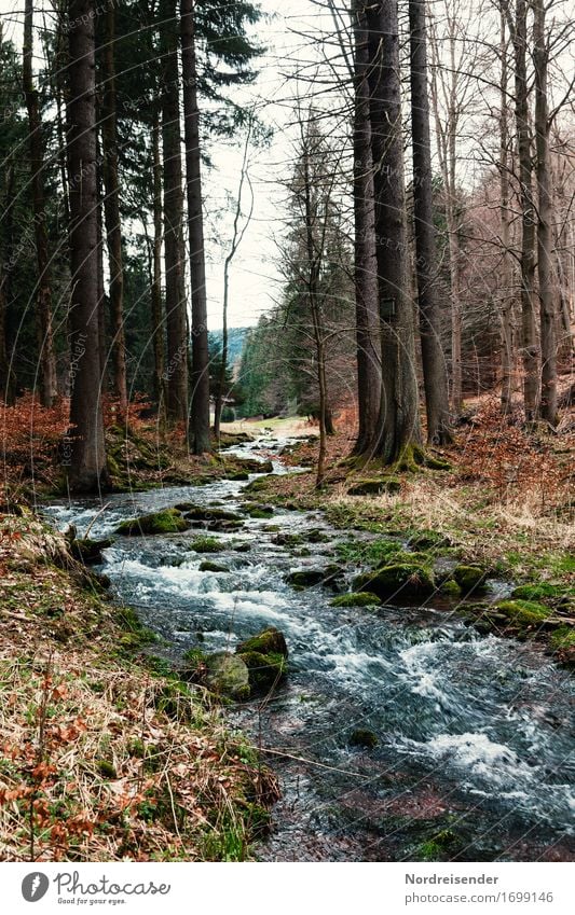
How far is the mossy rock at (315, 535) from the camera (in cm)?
803.1
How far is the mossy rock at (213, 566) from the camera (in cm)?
677.3
